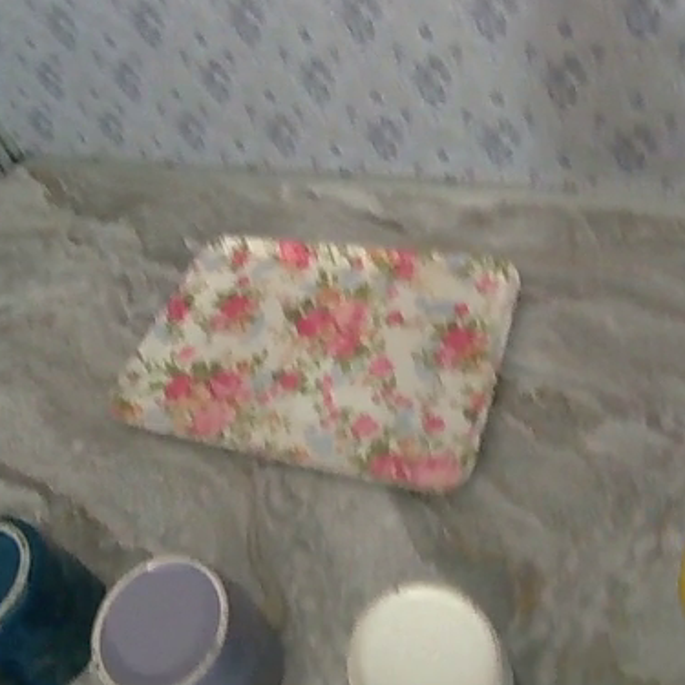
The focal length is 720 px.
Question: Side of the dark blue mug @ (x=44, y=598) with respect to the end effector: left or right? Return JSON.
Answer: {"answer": "left"}

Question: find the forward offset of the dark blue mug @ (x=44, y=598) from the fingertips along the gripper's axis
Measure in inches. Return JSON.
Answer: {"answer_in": 9}

